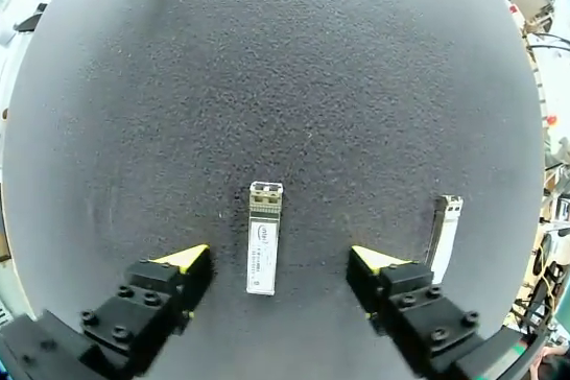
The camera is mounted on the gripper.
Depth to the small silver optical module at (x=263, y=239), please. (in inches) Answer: 3.7 inches
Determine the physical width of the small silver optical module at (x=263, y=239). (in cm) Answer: 1.4 centimetres
